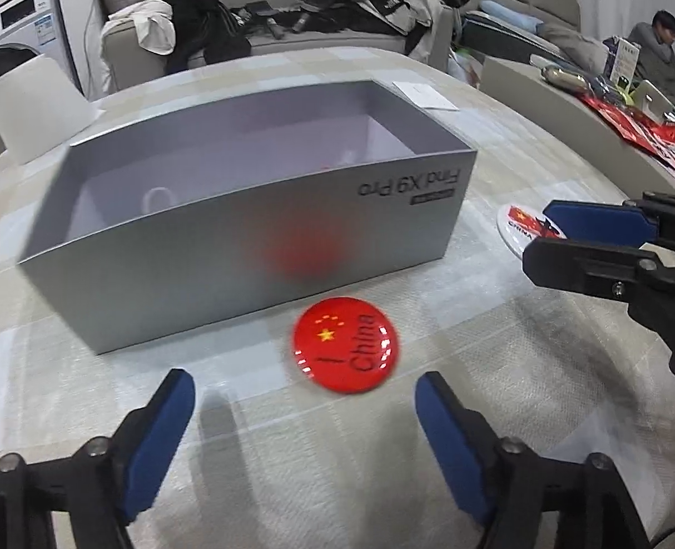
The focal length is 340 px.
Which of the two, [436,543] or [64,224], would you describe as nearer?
[436,543]

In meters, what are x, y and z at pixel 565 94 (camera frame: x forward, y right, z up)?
(0.315, 0.293, 0.227)

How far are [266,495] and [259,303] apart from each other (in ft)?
0.257

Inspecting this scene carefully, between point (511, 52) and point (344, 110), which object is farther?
point (511, 52)

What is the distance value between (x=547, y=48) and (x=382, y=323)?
193.0 centimetres

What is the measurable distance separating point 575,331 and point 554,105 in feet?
1.039

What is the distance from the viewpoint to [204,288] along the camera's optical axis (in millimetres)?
122

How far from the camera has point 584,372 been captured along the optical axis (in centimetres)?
13.2

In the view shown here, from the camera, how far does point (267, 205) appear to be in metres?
0.108

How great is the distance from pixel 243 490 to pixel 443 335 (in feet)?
0.337

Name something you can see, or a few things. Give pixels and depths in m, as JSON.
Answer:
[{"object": "silver box", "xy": [248, 237], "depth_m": 0.114}]

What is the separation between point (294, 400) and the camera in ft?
0.400

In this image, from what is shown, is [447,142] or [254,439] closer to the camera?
[254,439]

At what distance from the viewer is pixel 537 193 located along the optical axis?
22.9cm

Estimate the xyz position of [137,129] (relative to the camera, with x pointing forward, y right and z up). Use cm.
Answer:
(14.8, -10.4, 7.9)

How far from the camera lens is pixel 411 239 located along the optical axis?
152 mm

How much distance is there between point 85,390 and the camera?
11.4 centimetres

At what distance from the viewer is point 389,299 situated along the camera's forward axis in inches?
6.14
